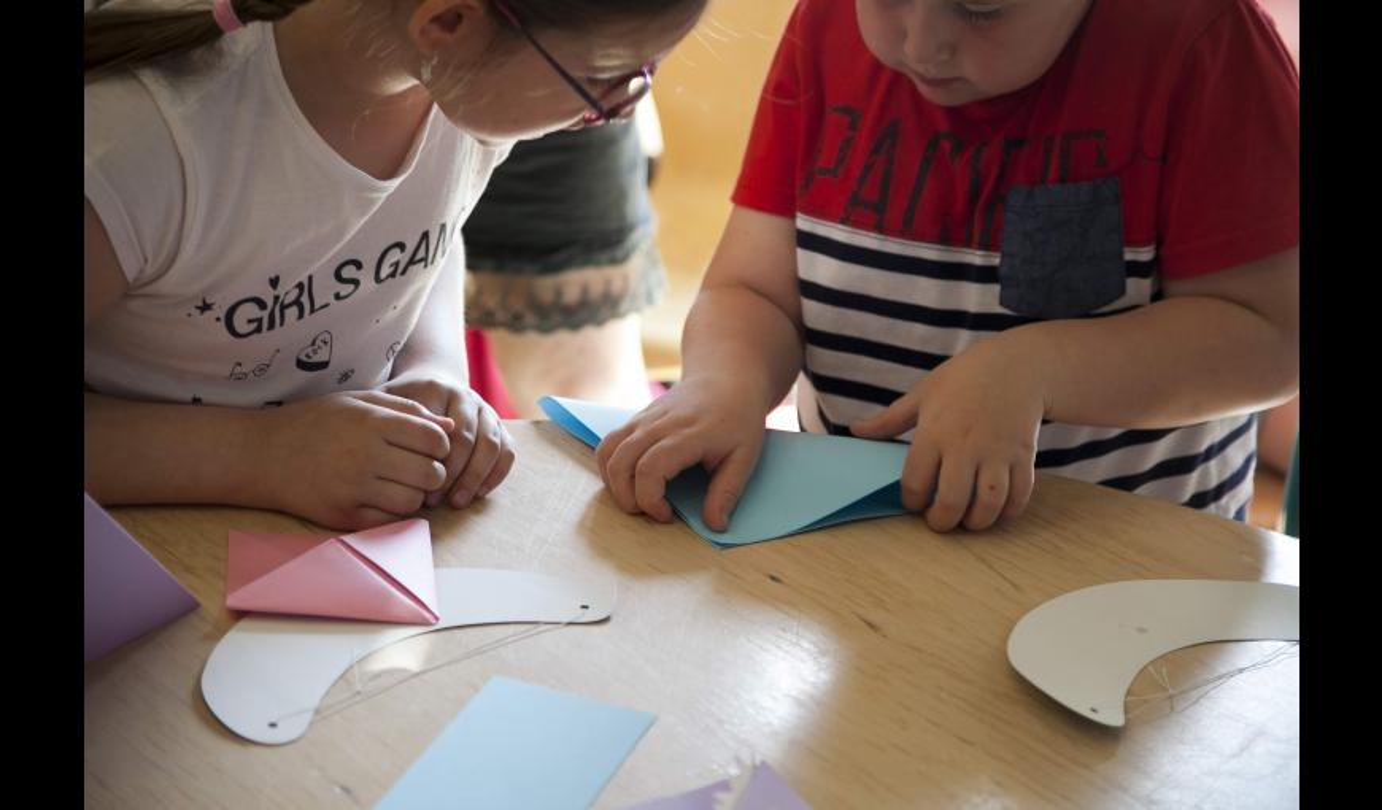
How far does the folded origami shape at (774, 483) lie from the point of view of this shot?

106.2 cm

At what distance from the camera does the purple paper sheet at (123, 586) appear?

90.6 cm

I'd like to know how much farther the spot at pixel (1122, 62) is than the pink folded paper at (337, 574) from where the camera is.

19.8 cm

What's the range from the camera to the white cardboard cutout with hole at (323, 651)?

91.3 cm

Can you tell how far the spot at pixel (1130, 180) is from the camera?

117.0 cm

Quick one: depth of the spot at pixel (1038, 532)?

103.2 cm

